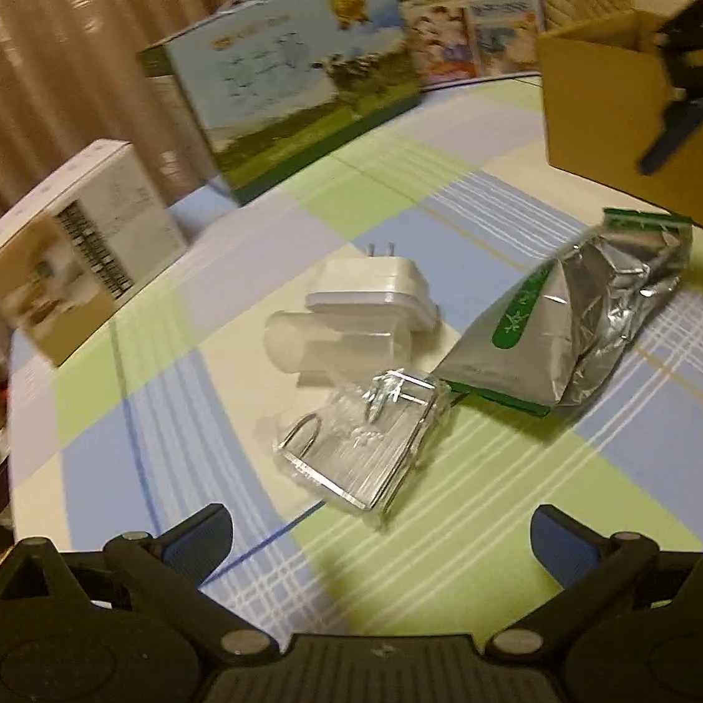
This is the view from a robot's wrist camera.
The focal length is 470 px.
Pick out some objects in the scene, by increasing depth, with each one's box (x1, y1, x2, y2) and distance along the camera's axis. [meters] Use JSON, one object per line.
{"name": "silver foil bag", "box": [434, 209, 692, 415], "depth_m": 0.216}
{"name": "clear plastic-wrapped metal item", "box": [276, 370, 452, 516], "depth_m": 0.224}
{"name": "white plug adapter", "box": [305, 243, 439, 332], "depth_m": 0.235}
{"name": "translucent plastic cup", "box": [264, 311, 411, 376], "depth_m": 0.250}
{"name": "blue green milk carton", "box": [139, 0, 419, 203], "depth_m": 0.373}
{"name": "colorful picture book", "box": [400, 0, 543, 89], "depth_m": 0.470}

